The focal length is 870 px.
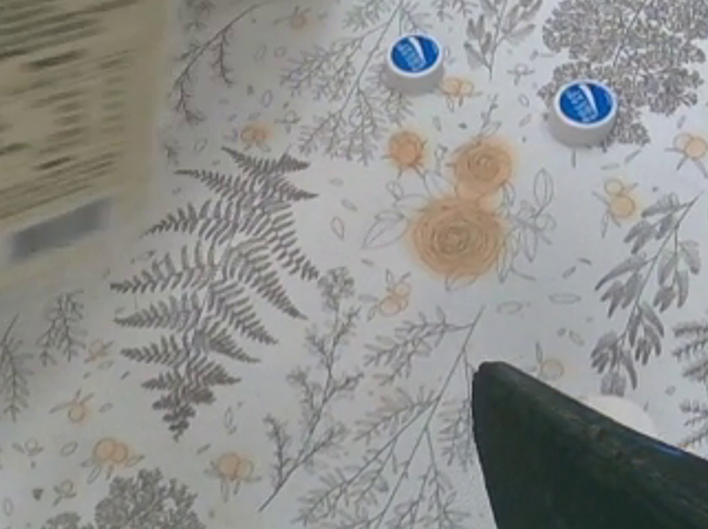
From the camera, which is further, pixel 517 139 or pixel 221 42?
pixel 221 42

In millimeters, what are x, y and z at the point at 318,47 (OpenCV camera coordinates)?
(-21, -121, 485)

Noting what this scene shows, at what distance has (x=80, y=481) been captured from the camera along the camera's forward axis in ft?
1.269

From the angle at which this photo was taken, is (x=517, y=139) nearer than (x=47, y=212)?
No

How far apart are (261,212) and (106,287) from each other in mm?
88

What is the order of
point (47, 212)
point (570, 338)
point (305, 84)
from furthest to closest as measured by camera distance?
point (305, 84), point (570, 338), point (47, 212)

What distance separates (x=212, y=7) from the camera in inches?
19.84

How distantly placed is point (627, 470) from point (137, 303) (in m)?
0.352

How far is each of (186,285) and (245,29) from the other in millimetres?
162

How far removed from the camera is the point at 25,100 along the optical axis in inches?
6.74

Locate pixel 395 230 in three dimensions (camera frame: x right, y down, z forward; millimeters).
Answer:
(19, -17, 432)

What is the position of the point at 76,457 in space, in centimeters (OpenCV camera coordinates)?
(-13.1, 9.1, 39.2)

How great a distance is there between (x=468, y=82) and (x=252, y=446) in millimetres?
220

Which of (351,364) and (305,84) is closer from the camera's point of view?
(351,364)

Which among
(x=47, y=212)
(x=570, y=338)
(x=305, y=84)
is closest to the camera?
(x=47, y=212)

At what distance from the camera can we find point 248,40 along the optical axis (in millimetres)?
491

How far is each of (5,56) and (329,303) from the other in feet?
0.889

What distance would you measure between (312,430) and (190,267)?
0.343 feet

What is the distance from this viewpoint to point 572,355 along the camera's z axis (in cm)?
39.9

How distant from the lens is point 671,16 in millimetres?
475

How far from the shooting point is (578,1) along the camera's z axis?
1.588 feet

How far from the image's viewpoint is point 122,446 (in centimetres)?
39.3

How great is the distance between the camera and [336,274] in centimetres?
42.4
